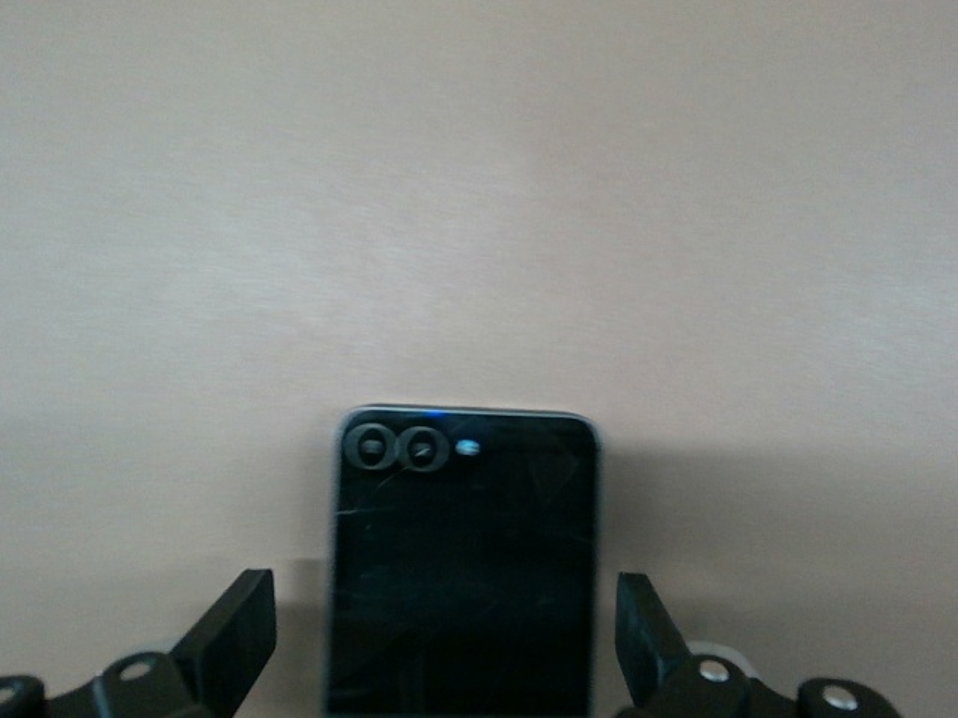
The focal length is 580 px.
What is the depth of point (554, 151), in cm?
17.0
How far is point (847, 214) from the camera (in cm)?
17.4
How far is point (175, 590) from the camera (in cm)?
16.4
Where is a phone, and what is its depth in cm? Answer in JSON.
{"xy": [464, 561], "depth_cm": 15.2}
